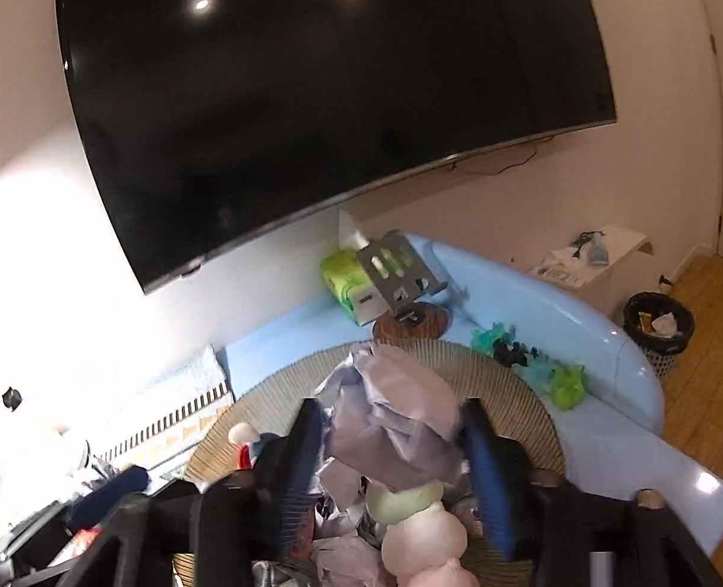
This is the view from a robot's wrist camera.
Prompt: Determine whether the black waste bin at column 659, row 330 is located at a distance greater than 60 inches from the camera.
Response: nope

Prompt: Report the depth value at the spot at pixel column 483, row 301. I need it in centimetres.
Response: ~37 centimetres

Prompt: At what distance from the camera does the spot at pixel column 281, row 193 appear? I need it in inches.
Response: ~16 inches

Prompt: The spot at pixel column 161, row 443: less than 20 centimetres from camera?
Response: nope

